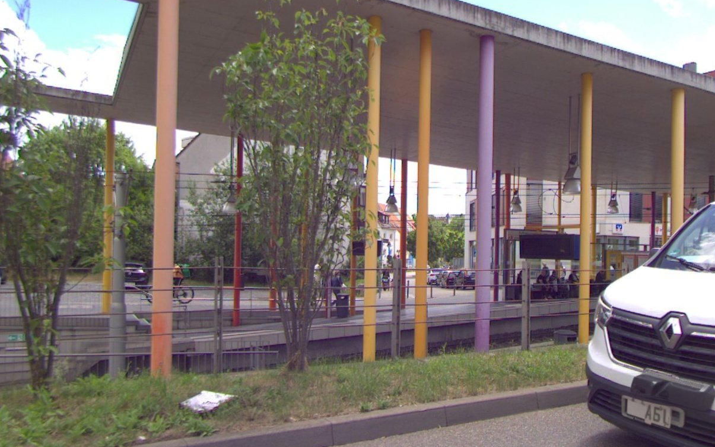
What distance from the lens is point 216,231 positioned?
115 ft

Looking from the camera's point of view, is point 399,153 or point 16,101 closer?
point 16,101

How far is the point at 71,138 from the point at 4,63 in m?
0.83

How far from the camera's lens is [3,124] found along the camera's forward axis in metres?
4.20

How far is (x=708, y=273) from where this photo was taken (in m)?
4.42

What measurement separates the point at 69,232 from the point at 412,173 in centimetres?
728

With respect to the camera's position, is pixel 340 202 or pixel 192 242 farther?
pixel 192 242

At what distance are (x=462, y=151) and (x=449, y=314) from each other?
20.9ft

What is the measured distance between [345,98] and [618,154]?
2057 cm

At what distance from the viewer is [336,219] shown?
17.8 feet

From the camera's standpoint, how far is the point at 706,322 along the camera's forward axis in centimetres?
391

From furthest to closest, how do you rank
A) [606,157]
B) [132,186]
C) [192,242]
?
1. [132,186]
2. [192,242]
3. [606,157]

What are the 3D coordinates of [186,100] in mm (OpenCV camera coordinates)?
(-5038, -3495, 17589)

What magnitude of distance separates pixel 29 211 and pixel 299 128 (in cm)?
229

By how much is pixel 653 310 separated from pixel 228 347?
16840 mm

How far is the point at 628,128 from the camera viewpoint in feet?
60.1

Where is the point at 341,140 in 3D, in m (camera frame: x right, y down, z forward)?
(-0.14, -0.70, 5.16)

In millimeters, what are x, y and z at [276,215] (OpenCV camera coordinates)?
(-722, -68, 5256)

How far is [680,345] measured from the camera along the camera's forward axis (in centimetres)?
424

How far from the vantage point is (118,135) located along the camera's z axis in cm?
4850

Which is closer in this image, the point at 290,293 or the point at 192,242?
the point at 290,293

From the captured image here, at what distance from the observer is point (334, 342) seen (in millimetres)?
21109

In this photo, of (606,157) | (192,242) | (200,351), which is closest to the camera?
(200,351)
